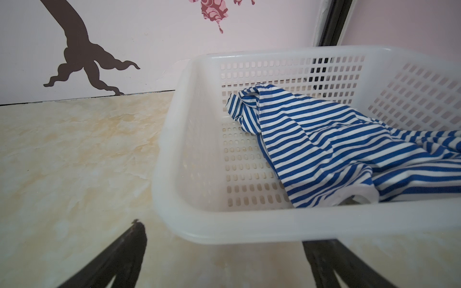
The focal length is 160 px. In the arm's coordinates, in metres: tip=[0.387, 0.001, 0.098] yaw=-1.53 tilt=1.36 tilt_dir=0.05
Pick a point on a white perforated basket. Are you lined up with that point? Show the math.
White perforated basket: at (249, 224)
Spot straight below the gripper: (222, 229)
Offset right in the picture: about 0.015 m
Offset up in the picture: about -0.007 m (as if seen from straight overhead; perspective puts the point's pixel above the landing spot)
Picture right, in the arm's axes = (cos(yaw), sin(yaw)) = (cos(-1.53), sin(-1.53)) = (0.041, -0.999)
Picture up, in the arm's axes = (-sin(yaw), cos(yaw)) = (0.999, 0.041)
Move = offset right * picture right + offset up * picture up = 0.015 * (0.041, -0.999) + (-0.007) * (0.999, 0.041) = (-0.006, -0.015) m
Target = tip + move = (0.387, 0.001) + (-0.006, -0.015) = (0.381, -0.014) m
Distance to move = sqrt((-0.006)^2 + (-0.015)^2) = 0.016 m
Lined up (within 0.02 m)? 0.016 < 0.02, so yes
